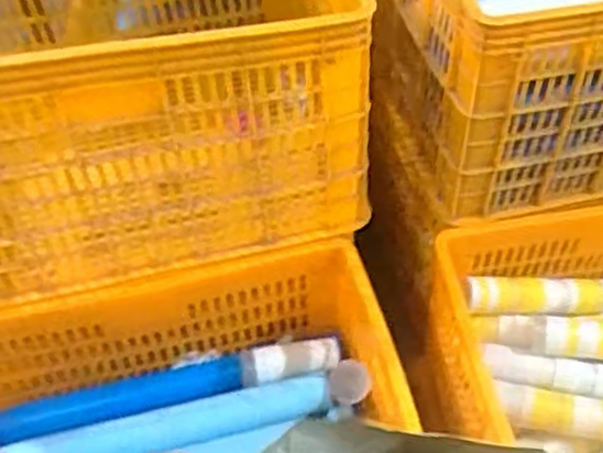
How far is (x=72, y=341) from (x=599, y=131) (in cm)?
82.8

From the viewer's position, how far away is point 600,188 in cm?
119.9

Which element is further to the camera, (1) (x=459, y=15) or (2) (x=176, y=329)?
(2) (x=176, y=329)

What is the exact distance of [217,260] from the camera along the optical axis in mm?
1140

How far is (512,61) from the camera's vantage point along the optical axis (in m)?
0.949

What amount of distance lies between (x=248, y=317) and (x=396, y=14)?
0.528 meters

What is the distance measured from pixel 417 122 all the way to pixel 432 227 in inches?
8.16

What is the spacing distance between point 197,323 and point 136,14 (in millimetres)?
503

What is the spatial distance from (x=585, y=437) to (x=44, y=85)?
0.888 meters

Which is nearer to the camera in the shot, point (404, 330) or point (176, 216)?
point (176, 216)

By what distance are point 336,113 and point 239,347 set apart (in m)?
0.479

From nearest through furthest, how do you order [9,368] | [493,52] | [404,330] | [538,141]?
1. [493,52]
2. [538,141]
3. [9,368]
4. [404,330]

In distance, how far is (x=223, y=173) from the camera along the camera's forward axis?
109.2 centimetres

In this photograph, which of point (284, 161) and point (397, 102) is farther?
point (397, 102)

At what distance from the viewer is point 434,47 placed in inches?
42.71

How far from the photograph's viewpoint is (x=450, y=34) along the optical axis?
102.7 cm

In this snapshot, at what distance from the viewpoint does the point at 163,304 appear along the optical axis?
46.38 inches

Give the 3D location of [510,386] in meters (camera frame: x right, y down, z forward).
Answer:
(0.320, 0.245, 1.171)

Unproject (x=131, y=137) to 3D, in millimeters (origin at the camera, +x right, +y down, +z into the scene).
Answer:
(-203, -108, 972)

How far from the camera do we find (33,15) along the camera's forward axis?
1227 millimetres

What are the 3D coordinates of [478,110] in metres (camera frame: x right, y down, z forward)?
(0.239, -0.157, 1.026)

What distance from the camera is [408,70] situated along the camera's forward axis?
117.4cm

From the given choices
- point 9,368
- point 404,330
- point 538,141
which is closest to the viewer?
point 538,141
